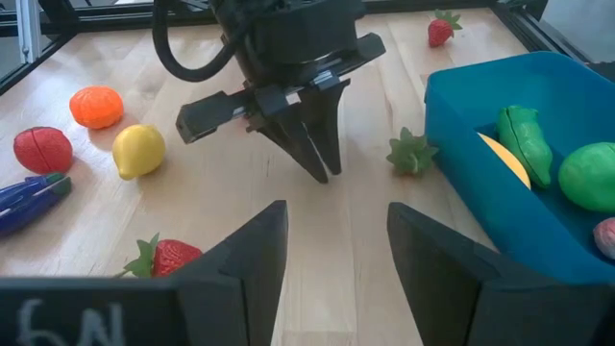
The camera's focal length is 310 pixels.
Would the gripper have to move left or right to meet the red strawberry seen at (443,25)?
Right.
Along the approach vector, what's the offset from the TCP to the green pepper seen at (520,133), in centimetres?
Approx. 15.9cm.
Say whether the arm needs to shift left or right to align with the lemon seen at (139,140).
Left.
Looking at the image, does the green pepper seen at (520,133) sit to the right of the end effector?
Yes.
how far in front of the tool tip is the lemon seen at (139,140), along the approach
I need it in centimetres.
Approx. 17.9cm.
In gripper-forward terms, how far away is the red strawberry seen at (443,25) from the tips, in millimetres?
Approx. 357mm.
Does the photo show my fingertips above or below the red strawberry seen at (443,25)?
Below.
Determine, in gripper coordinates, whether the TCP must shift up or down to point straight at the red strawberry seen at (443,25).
Up.
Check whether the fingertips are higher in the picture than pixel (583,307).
Yes.
